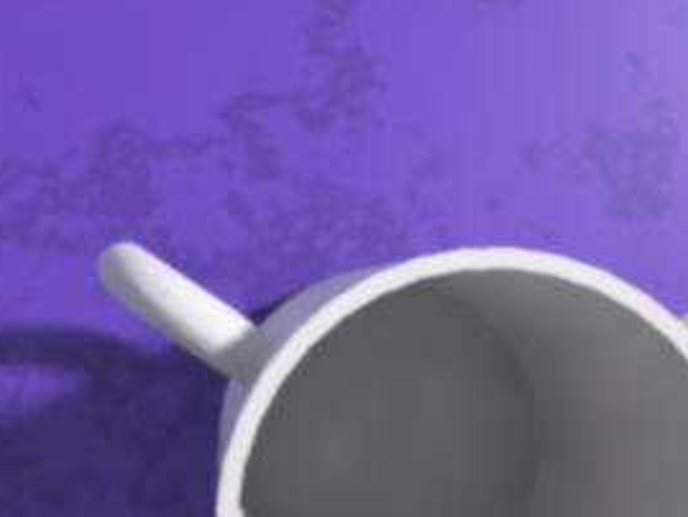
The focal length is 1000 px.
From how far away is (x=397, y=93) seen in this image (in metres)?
0.268

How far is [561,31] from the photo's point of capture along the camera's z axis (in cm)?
27.4

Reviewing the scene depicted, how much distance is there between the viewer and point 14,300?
25.4cm

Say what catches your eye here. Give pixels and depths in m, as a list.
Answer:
- mug (464, 487): 0.262 m

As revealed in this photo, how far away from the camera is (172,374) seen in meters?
0.258

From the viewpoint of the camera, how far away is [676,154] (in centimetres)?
27.7
